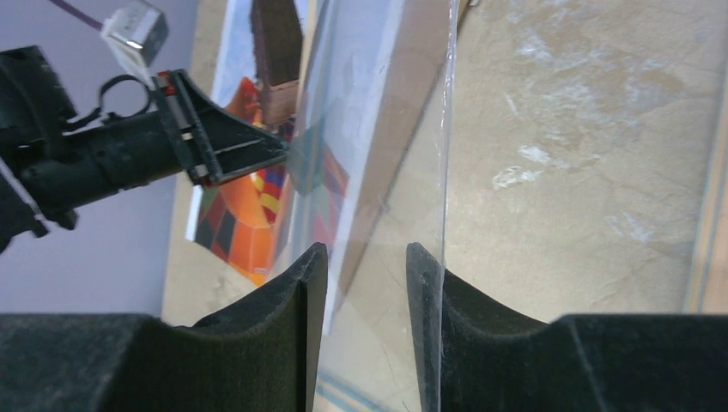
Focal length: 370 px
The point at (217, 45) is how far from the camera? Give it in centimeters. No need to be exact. 53 centimeters
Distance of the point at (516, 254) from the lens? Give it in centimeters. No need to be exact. 26 centimeters
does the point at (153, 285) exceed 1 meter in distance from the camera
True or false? false
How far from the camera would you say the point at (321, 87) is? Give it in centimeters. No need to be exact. 38 centimeters
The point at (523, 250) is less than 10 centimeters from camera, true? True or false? false
